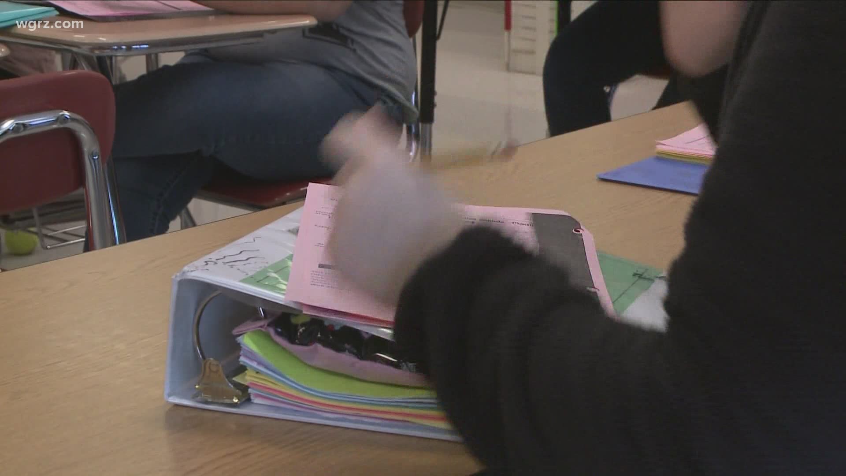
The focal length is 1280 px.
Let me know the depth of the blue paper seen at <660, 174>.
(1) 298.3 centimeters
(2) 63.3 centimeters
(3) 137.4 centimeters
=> (3) 137.4 centimeters
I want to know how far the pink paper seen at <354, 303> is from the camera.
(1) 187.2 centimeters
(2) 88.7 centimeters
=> (2) 88.7 centimeters
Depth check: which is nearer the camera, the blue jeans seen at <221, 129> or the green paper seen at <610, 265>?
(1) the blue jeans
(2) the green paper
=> (2) the green paper
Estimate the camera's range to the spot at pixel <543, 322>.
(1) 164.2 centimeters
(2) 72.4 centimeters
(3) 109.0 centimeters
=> (2) 72.4 centimeters
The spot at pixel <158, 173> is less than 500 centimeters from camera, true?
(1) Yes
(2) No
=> (1) Yes
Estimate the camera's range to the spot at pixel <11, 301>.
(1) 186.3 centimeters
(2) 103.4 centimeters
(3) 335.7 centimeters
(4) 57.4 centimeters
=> (2) 103.4 centimeters
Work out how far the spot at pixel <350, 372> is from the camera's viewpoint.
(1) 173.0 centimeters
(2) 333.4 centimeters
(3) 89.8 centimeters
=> (3) 89.8 centimeters
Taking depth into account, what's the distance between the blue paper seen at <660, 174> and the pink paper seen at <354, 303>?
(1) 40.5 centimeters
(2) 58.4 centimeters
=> (2) 58.4 centimeters
